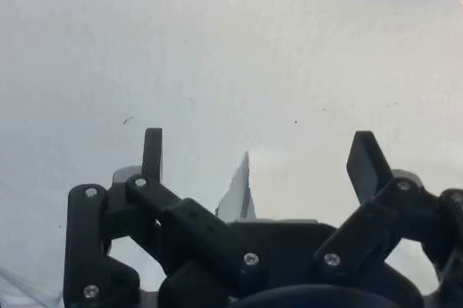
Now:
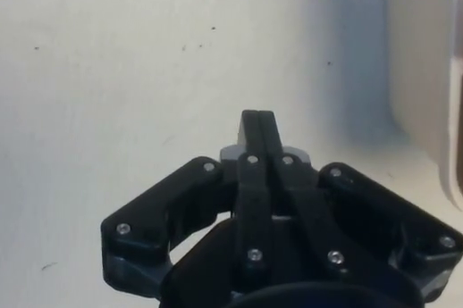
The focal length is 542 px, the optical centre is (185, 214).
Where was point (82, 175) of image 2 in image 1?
[132, 33]
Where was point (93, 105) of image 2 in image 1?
out of view
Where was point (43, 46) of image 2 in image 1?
out of view
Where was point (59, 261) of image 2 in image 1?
[135, 113]
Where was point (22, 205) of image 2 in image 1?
[92, 68]
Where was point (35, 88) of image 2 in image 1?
out of view
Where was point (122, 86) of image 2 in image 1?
out of view
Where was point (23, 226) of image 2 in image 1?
[98, 86]
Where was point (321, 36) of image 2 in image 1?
out of view
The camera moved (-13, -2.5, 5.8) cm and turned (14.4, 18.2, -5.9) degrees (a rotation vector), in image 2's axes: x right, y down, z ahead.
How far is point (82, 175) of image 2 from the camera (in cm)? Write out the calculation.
In image 1: (132, 33)
Lens distortion: small
With the camera's turn undone = (132, 33) rotated by (-14.4, -18.2, 5.9) degrees = (-33, 154)
Disparity in x = -33 - 82 = -115 px
Pixels from centre = -33 - 185 = -218 px
Depth = (focal length × move right - pixels from centre × move ahead) / disparity = (542 × (-13) - (-218) × 5.8) / (-115) = (-7046 - (-1264.4)) / (-115) = -5781.6 / (-115) = 50.3 cm
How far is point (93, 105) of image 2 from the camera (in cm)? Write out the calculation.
In image 1: out of view, so can't triangulate
Estimated depth ≈ 46.8 cm
